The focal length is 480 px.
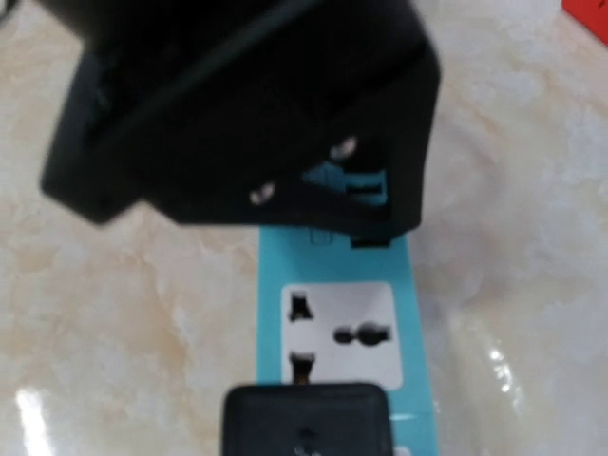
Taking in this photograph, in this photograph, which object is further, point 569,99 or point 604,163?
point 569,99

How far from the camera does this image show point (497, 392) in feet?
0.509

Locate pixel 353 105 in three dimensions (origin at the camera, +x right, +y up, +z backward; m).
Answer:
(0.009, 0.021, -0.081)

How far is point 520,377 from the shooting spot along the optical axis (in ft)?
0.517

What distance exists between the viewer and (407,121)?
0.093m

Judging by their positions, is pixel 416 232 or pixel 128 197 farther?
pixel 416 232

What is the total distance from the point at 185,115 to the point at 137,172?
0.014 m

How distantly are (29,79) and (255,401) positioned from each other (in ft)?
0.887

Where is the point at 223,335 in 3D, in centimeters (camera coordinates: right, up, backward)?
(-2.7, -3.8, -17.0)

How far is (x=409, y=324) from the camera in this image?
0.453 ft

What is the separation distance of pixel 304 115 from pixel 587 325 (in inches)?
6.11

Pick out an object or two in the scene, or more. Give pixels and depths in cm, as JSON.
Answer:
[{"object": "black plug", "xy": [306, 418], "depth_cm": 6.7}, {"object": "strip", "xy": [323, 261], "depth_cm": 15.1}]

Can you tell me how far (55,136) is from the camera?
0.269 ft

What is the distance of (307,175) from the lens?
0.171 m

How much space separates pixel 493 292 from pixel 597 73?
0.557 feet

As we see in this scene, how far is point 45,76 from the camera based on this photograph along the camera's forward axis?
0.852 ft

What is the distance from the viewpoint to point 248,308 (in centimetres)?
17.6

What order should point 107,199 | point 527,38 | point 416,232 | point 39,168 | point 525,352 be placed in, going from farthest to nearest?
point 527,38 > point 39,168 > point 416,232 > point 525,352 > point 107,199
